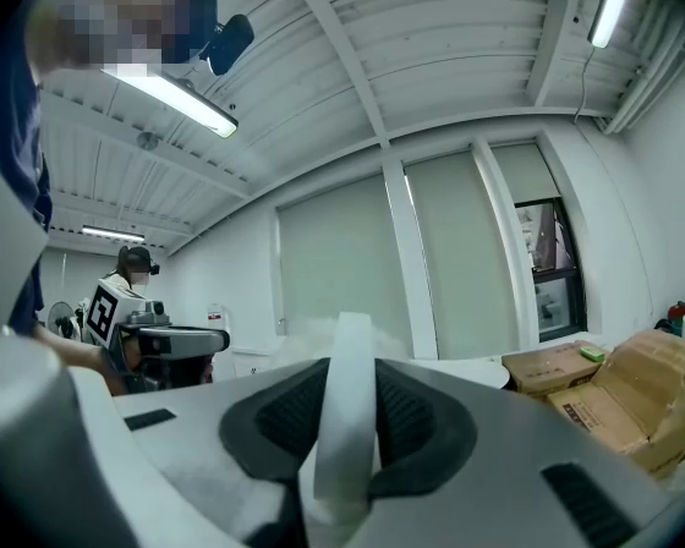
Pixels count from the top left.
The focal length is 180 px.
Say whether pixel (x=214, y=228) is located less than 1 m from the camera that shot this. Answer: No
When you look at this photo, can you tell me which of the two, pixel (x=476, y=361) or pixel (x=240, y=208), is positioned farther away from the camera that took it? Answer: pixel (x=240, y=208)
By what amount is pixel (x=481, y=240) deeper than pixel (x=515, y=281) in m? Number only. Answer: 0.19
